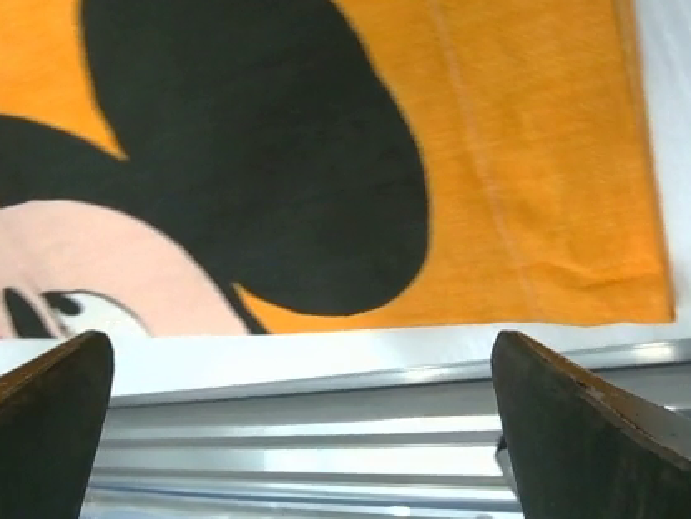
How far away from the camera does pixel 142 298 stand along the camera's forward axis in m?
0.337

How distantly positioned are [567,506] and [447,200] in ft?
0.437

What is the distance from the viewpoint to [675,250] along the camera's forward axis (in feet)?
0.681

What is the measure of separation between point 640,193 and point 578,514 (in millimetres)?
124

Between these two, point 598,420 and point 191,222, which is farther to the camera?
point 191,222

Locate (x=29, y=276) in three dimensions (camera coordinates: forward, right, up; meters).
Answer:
(0.369, -0.184, -0.010)

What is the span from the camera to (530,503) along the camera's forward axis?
0.414ft

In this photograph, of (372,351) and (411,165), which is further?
(372,351)

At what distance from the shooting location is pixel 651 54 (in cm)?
17.6

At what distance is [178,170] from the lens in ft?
0.880

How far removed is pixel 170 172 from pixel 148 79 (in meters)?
0.042

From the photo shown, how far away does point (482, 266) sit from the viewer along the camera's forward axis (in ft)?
0.782

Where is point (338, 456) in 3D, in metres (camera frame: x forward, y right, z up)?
(0.355, -0.004, -0.107)

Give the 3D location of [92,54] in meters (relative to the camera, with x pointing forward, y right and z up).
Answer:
(0.249, -0.100, 0.081)

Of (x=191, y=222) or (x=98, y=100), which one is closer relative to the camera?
(x=98, y=100)

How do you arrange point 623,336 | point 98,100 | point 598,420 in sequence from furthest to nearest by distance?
1. point 98,100
2. point 623,336
3. point 598,420

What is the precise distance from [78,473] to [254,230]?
0.157m

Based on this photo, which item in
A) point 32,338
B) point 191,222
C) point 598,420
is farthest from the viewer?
point 32,338

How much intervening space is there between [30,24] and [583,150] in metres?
0.214

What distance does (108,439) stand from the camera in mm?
462

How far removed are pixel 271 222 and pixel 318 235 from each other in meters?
0.021

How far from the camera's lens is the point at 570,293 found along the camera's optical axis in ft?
0.756

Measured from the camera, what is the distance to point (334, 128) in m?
0.226
